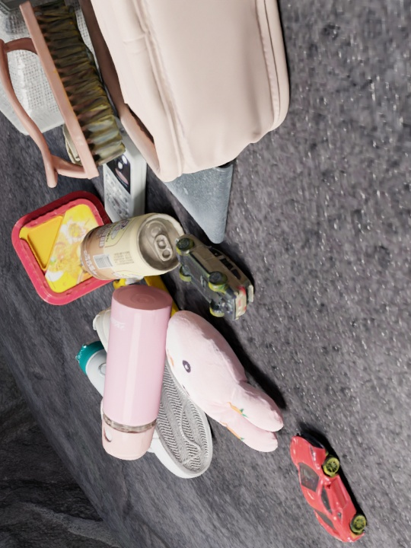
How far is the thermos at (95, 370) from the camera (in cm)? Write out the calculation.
Edge pixels: (98, 341), (134, 459)
True span across the view ~ 19.1 cm
Apparent span = sqrt((134 - 98)**2 + (459 - 341)**2) = 123 px
Focal length ~ 700 px
Distance = focal length * true span / apparent span = 700 * 19.1 / 123 = 108.7 cm
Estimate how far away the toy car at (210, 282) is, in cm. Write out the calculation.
Edge pixels: (178, 237), (244, 313)
True span across the view ~ 8.7 cm
Apparent span = sqrt((244 - 178)**2 + (313 - 237)**2) = 101 px
Distance = focal length * true span / apparent span = 700 * 8.7 / 101 = 60.3 cm
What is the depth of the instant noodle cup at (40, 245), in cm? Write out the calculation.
Edge pixels: (21, 262), (109, 219)
True span across the view ~ 12.2 cm
Apparent span = sqrt((109 - 21)**2 + (262 - 219)**2) = 98 px
Distance = focal length * true span / apparent span = 700 * 12.2 / 98 = 87.1 cm
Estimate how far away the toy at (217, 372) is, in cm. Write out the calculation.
Edge pixels: (170, 318), (273, 451)
True span across the view ~ 16.8 cm
Apparent span = sqrt((273 - 170)**2 + (451 - 318)**2) = 168 px
Distance = focal length * true span / apparent span = 700 * 16.8 / 168 = 70.0 cm
